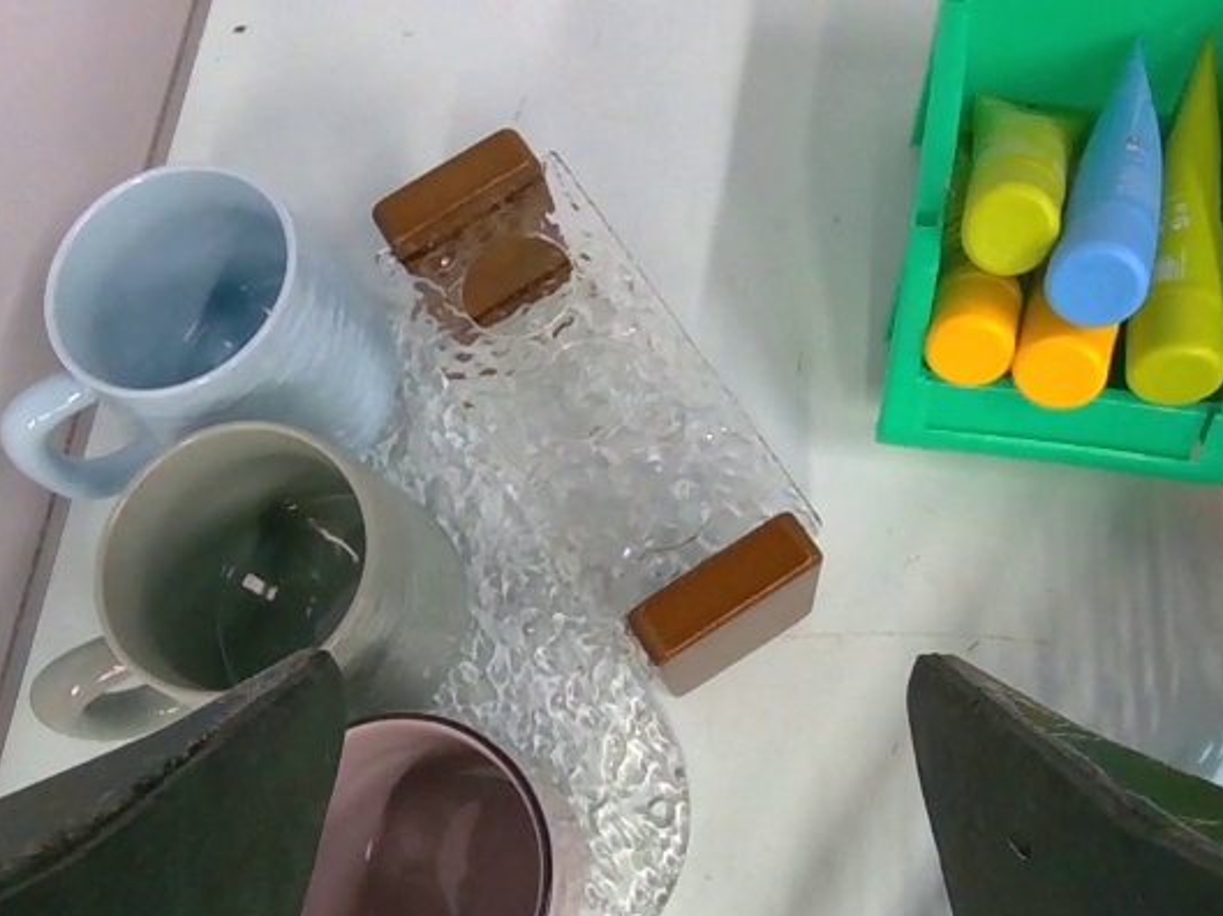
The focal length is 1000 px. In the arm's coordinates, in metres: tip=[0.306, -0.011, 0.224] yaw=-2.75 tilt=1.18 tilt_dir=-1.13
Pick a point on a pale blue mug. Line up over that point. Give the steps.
Pale blue mug: pixel (213, 324)
Where the gripper would land: (706, 793)
Gap right in the picture ≈ -0.197 m
Gap up in the picture ≈ 0.189 m
Picture right, in the arm's axes = (cos(yaw), sin(yaw)) = (cos(-2.75), sin(-2.75)) = (-0.924, -0.382)
Picture up, in the arm's axes = (-sin(yaw), cos(yaw)) = (0.382, -0.924)
Move = gap right × picture right + gap up × picture up = -0.197 × (-0.924, -0.382) + 0.189 × (0.382, -0.924) = (0.254, -0.099) m
New position = tip + move = (0.306, -0.011) + (0.254, -0.099) = (0.560, -0.110) m
Length of the move = √(0.254² + (-0.099)²) = 0.273 m
Lined up before moving (within 0.02 m)? 0.273 ≥ 0.02, so no
